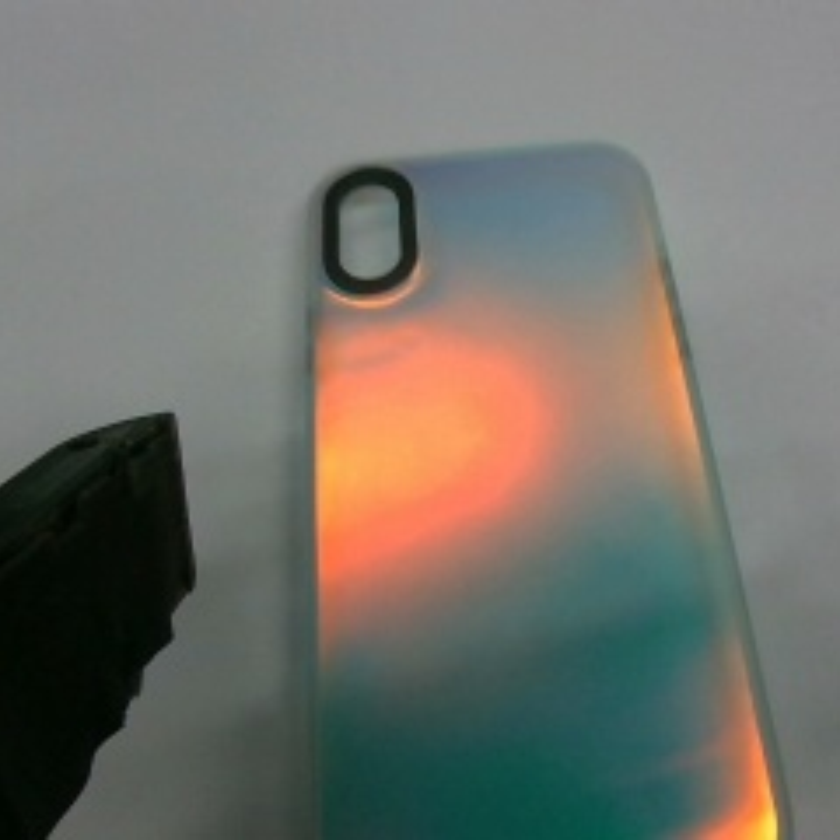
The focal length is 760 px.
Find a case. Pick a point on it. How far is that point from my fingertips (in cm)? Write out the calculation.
Where the fingertips would meet: at (547, 471), depth ≈ 11.4 cm
Case: at (537, 673), depth ≈ 13.1 cm
Ahead = object depth - fingertip depth = 13.1 - 11.4 = 1.7 cm
Right of the fingertips ≈ 0.0 cm
Down from the fingertips ≈ 3.6 cm
Distance = √(ahead² + right² + down²) = √(1.7² + 0.0² + 3.6²) = 4.0 cm
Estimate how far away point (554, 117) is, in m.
0.18
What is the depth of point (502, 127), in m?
0.18
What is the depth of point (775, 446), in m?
0.15
